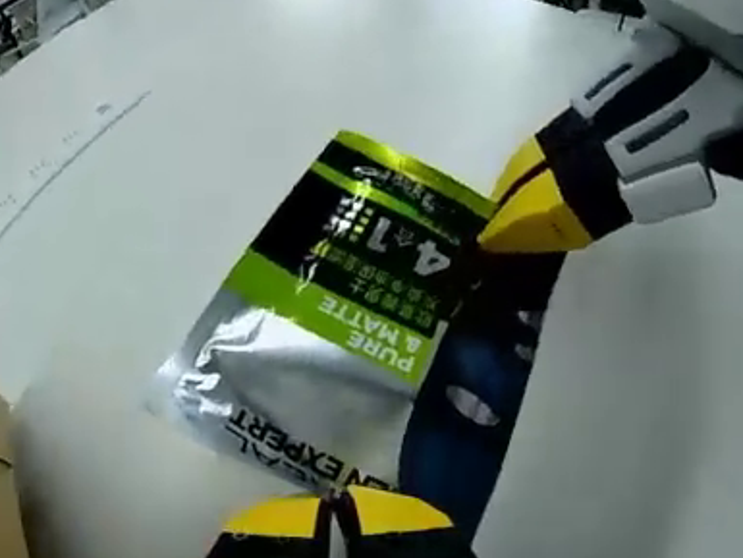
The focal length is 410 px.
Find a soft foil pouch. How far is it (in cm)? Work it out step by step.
Location: (298, 371)
Endpoints: (232, 269), (433, 352)
Size in pixels = √((433 − 232)² + (352 − 269)²) = 217 px
Actual size ≈ 8.3 cm
Depth = focal length × actual size ÷ size in pixels = 410 × 8.3 ÷ 217 = 15.7 cm
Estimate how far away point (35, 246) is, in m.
0.223
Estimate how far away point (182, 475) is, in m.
0.148
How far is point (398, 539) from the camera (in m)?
0.075
